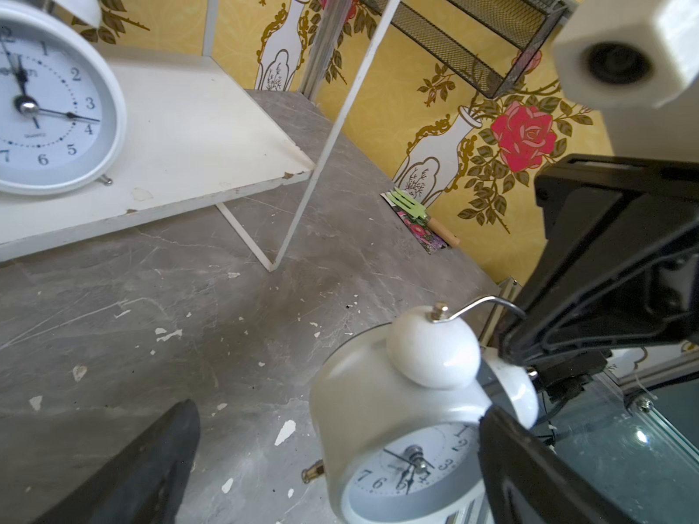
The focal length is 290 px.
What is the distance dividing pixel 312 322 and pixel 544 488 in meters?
0.324

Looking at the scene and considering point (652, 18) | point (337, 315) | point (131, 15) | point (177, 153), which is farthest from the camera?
point (131, 15)

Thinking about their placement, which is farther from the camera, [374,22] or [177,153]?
[374,22]

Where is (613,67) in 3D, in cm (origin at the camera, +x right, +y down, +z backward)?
(8.5, -5.9, -9.9)

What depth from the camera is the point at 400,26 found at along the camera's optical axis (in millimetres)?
620

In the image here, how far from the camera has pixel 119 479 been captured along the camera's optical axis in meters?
0.063

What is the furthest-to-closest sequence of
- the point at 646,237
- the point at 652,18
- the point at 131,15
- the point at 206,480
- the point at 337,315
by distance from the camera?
the point at 131,15 > the point at 337,315 > the point at 206,480 > the point at 646,237 > the point at 652,18

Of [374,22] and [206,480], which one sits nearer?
[206,480]

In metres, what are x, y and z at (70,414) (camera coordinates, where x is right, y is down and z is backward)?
(-0.220, 0.113, -0.221)

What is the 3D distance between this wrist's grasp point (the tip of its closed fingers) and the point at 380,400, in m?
0.027

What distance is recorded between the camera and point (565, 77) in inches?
4.35

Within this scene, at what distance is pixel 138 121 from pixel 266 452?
28.7cm

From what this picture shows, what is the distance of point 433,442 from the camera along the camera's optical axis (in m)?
0.132

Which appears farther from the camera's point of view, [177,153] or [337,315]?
[337,315]

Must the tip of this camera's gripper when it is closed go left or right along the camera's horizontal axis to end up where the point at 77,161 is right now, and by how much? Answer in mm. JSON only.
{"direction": "left", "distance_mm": 137}

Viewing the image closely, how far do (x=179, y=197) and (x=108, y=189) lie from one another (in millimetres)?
39

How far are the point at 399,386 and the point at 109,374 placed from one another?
0.268 meters

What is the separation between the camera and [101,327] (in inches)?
10.36

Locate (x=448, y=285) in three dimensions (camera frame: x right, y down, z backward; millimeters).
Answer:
(187, 41, -577)

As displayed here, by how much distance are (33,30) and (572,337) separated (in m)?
0.257

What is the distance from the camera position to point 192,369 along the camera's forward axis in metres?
0.281

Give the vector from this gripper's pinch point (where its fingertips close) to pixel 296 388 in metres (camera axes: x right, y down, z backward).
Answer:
(-0.053, 0.081, -0.224)

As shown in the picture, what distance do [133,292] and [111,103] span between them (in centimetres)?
21.6

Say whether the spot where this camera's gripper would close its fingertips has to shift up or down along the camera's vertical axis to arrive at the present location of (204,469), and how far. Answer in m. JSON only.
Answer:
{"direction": "down", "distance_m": 0.115}

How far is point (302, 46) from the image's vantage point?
29.91 inches

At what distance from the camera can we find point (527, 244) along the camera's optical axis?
681mm

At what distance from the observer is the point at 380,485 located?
0.137 metres
